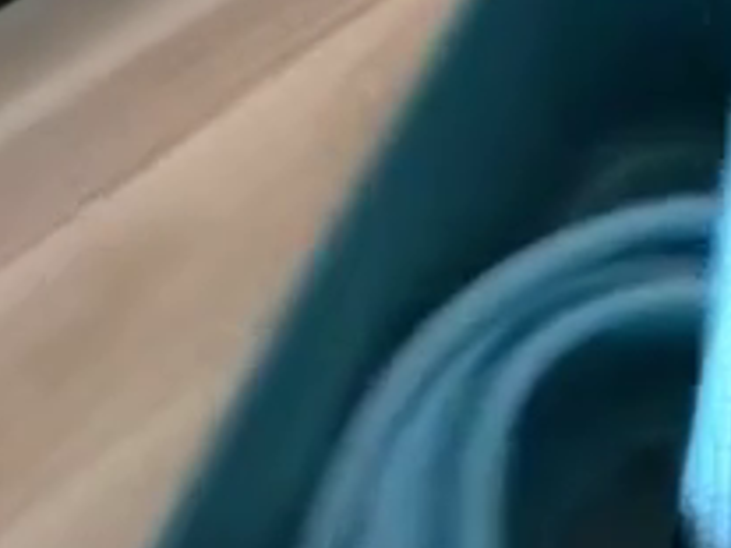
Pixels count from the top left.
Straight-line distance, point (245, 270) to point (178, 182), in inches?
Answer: 1.0 in
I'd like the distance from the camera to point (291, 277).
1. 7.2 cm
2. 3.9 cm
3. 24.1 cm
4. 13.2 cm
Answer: 3
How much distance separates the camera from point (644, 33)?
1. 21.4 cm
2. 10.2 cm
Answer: 1
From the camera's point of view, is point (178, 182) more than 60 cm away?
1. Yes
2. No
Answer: 2
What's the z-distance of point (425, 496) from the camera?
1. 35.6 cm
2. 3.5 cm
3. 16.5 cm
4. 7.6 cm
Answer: 3
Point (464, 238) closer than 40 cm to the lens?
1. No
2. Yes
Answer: 2
